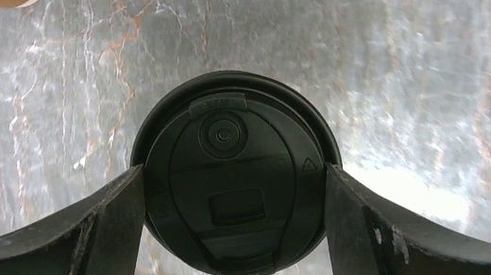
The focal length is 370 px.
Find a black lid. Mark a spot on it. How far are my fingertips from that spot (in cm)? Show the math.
Where the fingertips would meet: pixel (235, 174), depth ~ 14.9 cm
Black lid: pixel (235, 150), depth ~ 14.4 cm
Forward = object depth - fingertip depth = 14.4 - 14.9 = -0.5 cm
Right of the fingertips ~ 0.0 cm
Down from the fingertips ~ -1.0 cm
Distance = sqrt(forward**2 + right**2 + down**2) = sqrt((-0.5)**2 + 0.0**2 + (-1.0)**2) = 1.1 cm
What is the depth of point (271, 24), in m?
0.245
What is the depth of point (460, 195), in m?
0.243
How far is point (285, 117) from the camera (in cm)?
14.3
